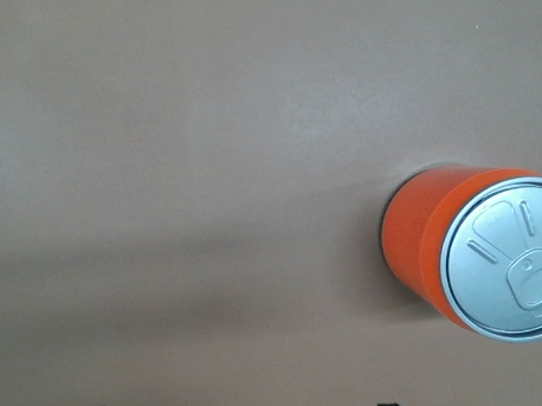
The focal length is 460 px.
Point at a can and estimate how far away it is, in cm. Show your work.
Location: (499, 245)
Edge pixels: (465, 328), (521, 169)
Size in pixels = sqrt((521 - 465)^2 + (328 - 169)^2) = 169 px
True size: about 16.4 cm
Distance = focal length * true size / size in pixels = 460 * 16.4 / 169 = 44.6 cm
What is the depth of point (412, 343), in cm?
66.3
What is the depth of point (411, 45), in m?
0.593
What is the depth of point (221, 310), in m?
0.652
